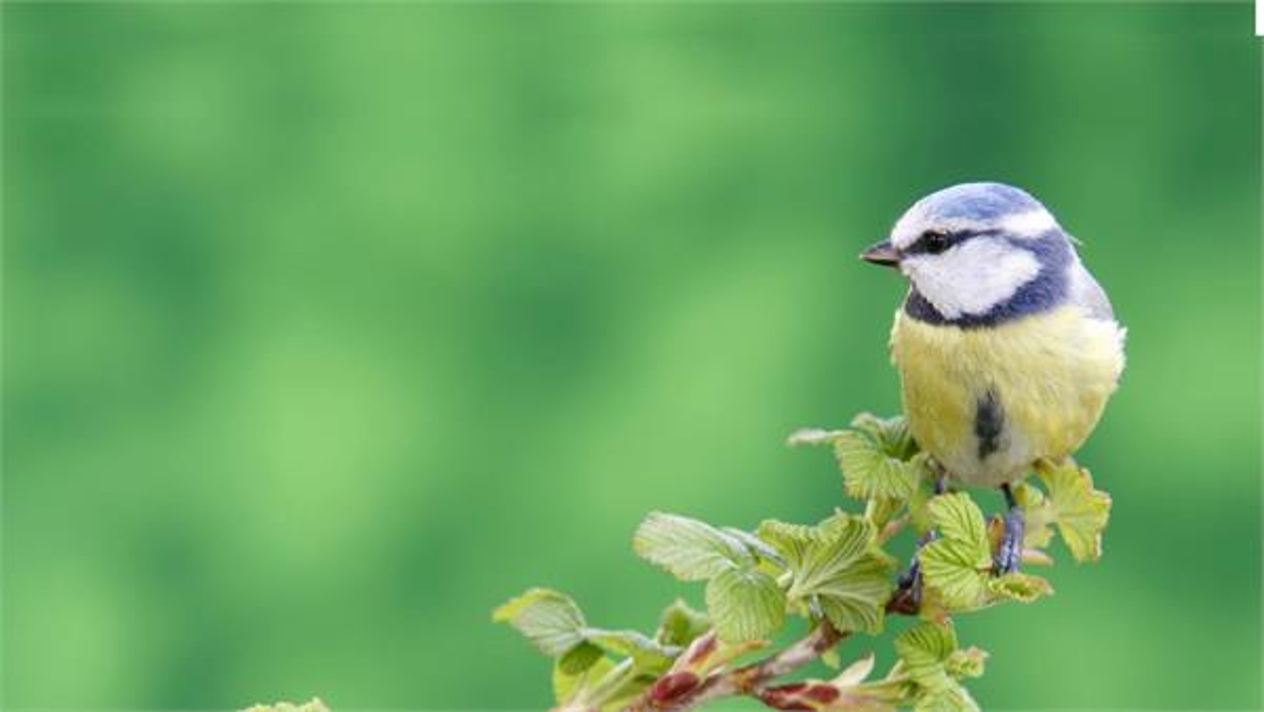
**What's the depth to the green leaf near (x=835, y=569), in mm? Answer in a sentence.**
The range from the camera to the green leaf near (x=835, y=569) is 383 mm.

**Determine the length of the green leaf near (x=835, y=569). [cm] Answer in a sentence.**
Judging from the image, the green leaf near (x=835, y=569) is about 2.6 cm long.

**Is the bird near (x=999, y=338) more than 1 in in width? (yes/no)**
Yes

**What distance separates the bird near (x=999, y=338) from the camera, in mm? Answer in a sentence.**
The bird near (x=999, y=338) sits 480 mm from the camera.

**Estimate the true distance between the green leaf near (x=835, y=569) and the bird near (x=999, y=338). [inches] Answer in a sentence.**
Measured in 3D, the distance from the green leaf near (x=835, y=569) to the bird near (x=999, y=338) is 4.6 in.

